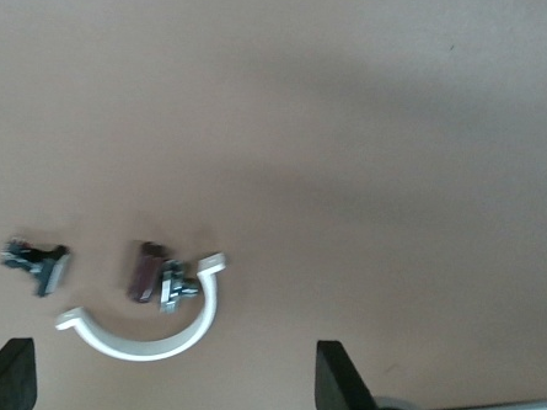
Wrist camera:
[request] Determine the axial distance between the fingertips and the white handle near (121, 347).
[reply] 37.1cm
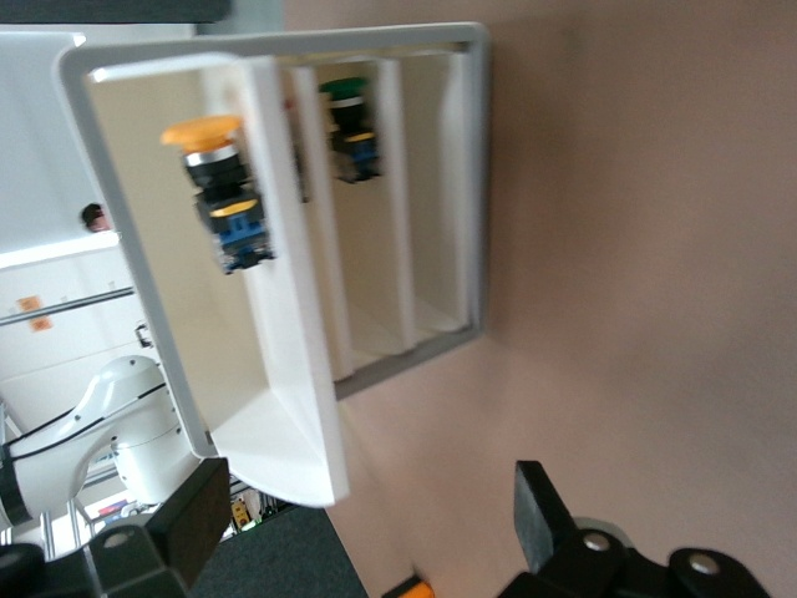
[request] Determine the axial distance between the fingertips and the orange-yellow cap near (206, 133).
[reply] 10.1cm
